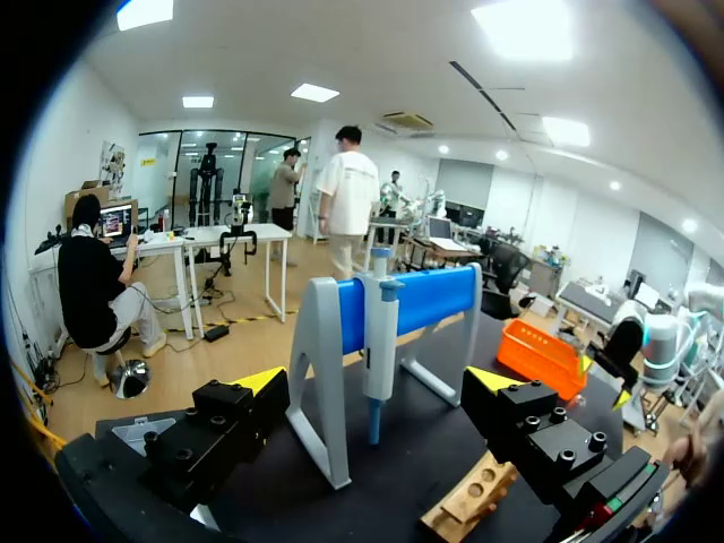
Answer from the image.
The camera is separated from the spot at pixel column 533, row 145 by 9 feet.
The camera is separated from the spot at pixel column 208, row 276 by 8 feet.
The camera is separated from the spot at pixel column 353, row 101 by 10 feet.
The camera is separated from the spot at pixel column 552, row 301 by 10 feet.
